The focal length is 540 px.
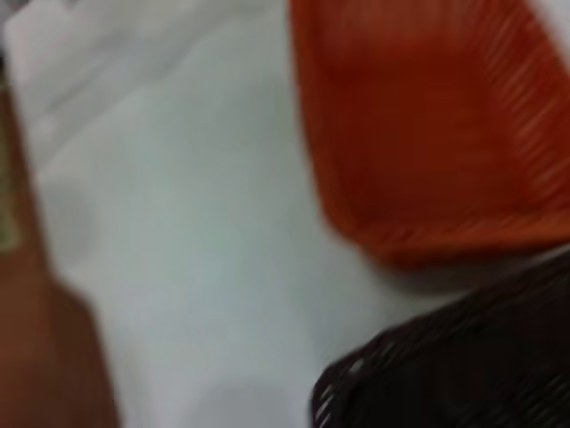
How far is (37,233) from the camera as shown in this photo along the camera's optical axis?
0.46m

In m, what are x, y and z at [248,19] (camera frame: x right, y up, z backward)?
(-0.047, 0.215, -0.596)

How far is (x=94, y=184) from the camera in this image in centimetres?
48.6

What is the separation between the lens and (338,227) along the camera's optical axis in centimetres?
33.8

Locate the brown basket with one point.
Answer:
(463, 366)

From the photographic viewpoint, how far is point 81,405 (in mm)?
379

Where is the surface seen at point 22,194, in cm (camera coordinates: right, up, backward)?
(-23.7, 1.8, -48.1)

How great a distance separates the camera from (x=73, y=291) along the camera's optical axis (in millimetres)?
429

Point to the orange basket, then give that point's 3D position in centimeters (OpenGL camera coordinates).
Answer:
[427, 134], at (12.1, 7.1, -47.7)

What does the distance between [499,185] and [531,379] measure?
16.2 centimetres

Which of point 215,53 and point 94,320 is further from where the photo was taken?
point 215,53

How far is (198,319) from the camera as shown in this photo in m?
0.41

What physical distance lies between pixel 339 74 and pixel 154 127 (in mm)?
186

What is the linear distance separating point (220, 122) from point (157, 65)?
109mm

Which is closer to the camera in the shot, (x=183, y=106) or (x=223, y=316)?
(x=223, y=316)

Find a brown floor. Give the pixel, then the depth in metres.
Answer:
(44, 358), 0.398 metres

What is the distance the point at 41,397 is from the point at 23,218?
160mm

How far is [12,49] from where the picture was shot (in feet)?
1.95

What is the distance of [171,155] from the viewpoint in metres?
0.50
